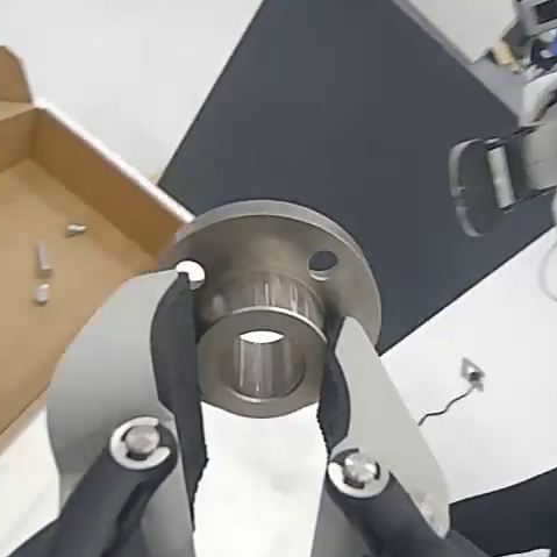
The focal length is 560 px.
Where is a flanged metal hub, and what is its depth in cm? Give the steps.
Location: (272, 298)
Edges: (244, 202), (310, 404)
Size in pixels = √((310 - 244)² + (404 - 202)²) = 213 px
True size ≈ 5.1 cm
Depth = focal length × true size / size in pixels = 560 × 5.1 / 213 = 13.4 cm
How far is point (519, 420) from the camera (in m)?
2.264
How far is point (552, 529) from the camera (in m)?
1.224
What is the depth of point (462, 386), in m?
2.175
